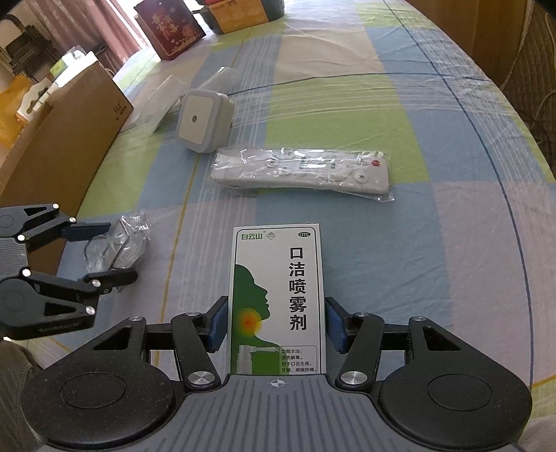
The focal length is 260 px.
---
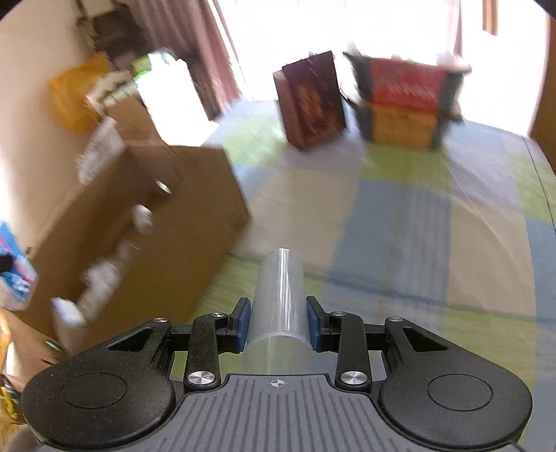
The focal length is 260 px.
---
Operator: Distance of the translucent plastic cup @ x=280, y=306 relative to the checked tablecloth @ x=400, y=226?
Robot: Approximately 26 cm.
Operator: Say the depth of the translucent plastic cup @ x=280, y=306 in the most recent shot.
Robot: Approximately 11 cm.
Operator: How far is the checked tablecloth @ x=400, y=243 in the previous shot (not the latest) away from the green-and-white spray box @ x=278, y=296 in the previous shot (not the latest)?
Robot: Approximately 10 cm.
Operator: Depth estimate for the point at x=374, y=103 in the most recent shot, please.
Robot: Approximately 34 cm.
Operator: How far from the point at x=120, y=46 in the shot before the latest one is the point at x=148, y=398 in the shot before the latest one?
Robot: Approximately 180 cm.
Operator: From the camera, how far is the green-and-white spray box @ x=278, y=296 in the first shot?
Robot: Approximately 13 cm.
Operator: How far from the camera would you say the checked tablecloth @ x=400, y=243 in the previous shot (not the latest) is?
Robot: Approximately 17 cm.
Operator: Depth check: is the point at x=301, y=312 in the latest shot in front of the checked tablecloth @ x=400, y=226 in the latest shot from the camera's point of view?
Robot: Yes.
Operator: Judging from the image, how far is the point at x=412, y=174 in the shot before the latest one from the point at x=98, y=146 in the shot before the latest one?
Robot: Approximately 43 cm.
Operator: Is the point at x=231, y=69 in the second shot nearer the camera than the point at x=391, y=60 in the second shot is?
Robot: No.
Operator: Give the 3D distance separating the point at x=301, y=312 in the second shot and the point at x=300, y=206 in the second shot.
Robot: Approximately 27 cm.
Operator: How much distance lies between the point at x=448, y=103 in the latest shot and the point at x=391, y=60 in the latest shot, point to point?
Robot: Approximately 11 cm.
